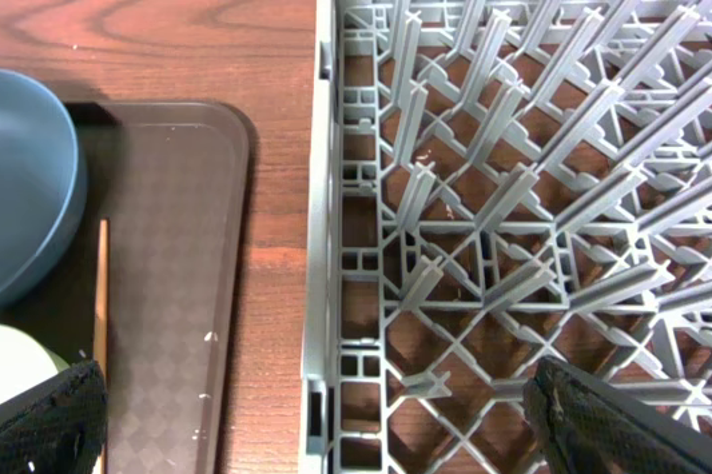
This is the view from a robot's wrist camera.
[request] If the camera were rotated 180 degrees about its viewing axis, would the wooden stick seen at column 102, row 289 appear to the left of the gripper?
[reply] no
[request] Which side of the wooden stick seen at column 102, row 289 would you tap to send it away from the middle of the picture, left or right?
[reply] right
